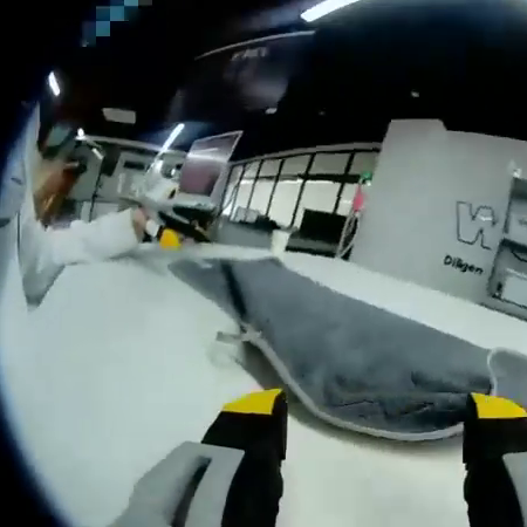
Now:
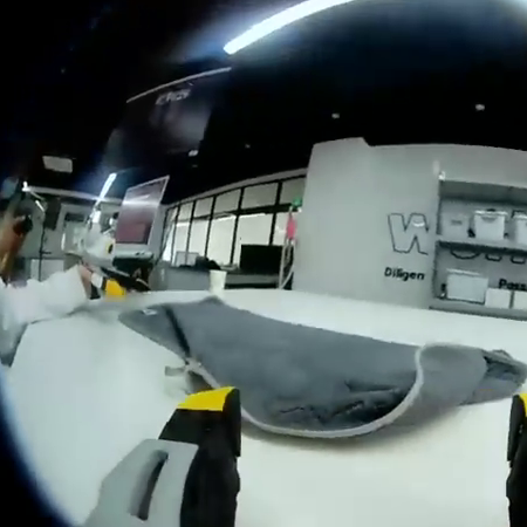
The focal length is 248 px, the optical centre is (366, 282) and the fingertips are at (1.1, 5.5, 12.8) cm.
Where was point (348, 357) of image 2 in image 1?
[419, 350]
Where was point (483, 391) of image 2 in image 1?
out of view
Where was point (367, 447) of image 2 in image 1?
[433, 454]
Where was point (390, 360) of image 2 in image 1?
[462, 360]
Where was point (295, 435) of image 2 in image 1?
[358, 431]
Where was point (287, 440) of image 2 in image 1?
[347, 435]
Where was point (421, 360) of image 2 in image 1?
[492, 366]
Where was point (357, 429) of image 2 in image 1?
[427, 434]
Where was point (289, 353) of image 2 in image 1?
[354, 332]
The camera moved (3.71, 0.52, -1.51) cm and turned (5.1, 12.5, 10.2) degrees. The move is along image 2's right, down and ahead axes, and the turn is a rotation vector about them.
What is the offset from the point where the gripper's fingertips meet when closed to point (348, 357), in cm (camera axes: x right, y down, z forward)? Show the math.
Same point in image 1: (419, 350)
Lens distortion: too large to triangulate
Estimated depth ~ 32.8 cm
Right of the camera ~ -2.5 cm
Down from the camera ~ 10.3 cm
From the fingertips = (right, down, depth) - fingertips = (-2.5, 10.3, 32.8) - (1.1, 5.5, 12.8) = (-3.6, 4.8, 20.0) cm
Would the fingertips close on that exact spot? no
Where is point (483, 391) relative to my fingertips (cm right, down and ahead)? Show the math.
Same point in image 1: out of view, so can't triangulate
Estimated depth ~ 24.0 cm
Right of the camera ~ 13.2 cm
Down from the camera ~ 12.4 cm
From the fingertips = (right, down, depth) - fingertips = (13.2, 12.4, 24.0) - (1.1, 5.5, 12.8) = (12.1, 6.9, 11.2) cm
Would the fingertips close on that exact spot? no
